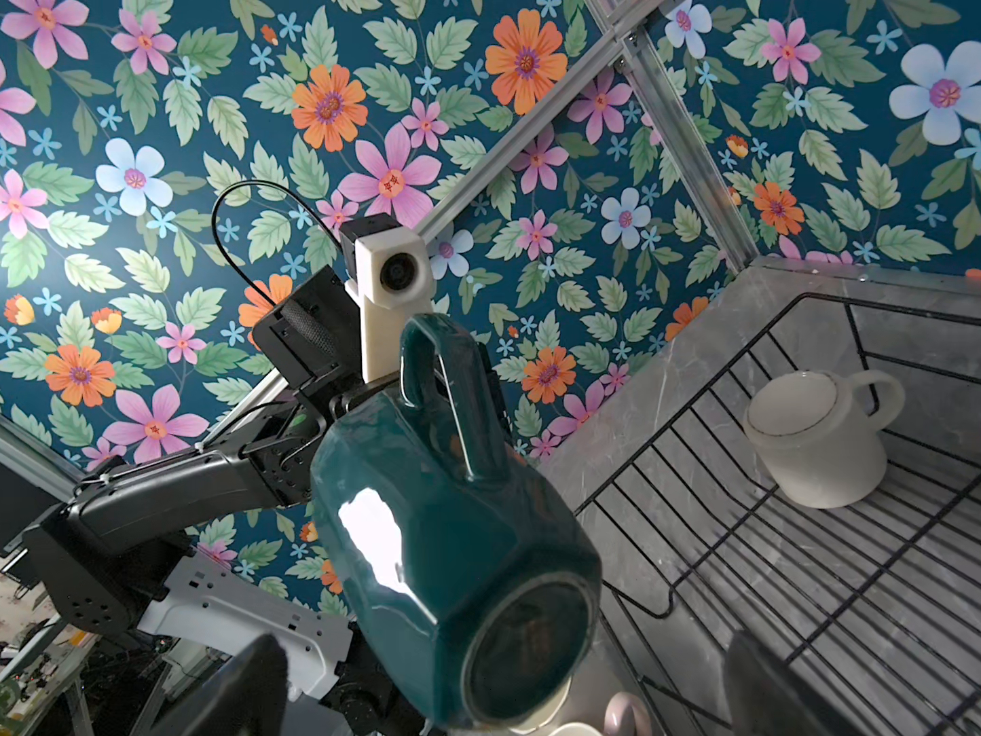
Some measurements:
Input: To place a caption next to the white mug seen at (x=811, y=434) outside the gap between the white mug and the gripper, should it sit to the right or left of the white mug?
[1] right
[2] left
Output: 1
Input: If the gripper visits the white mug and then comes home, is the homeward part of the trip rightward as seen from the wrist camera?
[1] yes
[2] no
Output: 2
